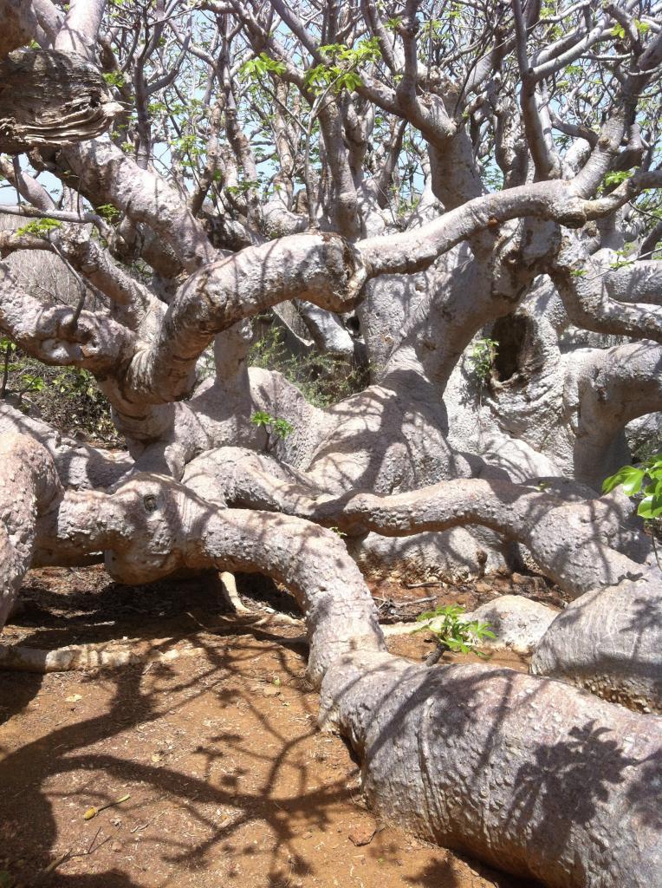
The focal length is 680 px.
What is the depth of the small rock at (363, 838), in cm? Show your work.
Edge pixels: (348, 839), (377, 830)
True size ≈ 10.4 cm
Size in the image = √((377 - 348)² + (839 - 830)²) = 30 px
Distance from the camera = focal length × true size / size in the image = 680 × 10.4 / 30 = 235.7 cm
